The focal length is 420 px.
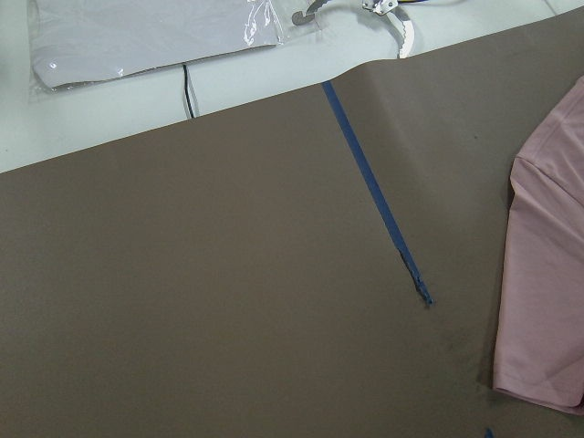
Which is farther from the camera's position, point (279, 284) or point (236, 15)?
point (236, 15)

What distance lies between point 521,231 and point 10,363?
46.5 cm

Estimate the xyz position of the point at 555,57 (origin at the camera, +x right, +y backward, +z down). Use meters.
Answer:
(0.294, -0.473, -0.184)

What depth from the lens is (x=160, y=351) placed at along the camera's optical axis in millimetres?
357

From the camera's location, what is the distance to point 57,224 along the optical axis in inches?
15.57

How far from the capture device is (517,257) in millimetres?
389

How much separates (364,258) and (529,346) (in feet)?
0.513

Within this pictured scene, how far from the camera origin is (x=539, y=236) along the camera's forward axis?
0.397 meters

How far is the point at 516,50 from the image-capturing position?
0.475 m

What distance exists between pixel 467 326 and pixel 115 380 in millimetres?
300

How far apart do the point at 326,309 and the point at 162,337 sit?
5.57 inches

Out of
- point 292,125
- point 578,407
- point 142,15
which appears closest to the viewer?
point 578,407

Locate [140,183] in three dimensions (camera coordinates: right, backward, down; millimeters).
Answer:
(-147, -411, -36)

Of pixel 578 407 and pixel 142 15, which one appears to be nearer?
pixel 578 407

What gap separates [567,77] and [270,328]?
41.8 centimetres

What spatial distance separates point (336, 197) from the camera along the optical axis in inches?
16.09

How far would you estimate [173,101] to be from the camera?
0.566 meters

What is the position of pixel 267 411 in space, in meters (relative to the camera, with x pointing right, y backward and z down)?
(-0.020, -0.341, 0.153)

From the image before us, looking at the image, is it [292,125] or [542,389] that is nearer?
[542,389]

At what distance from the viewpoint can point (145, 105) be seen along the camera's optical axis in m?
0.563

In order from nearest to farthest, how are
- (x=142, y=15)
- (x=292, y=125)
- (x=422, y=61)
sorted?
(x=292, y=125), (x=422, y=61), (x=142, y=15)

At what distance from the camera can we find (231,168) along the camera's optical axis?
16.48 inches

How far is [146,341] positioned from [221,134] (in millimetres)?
210
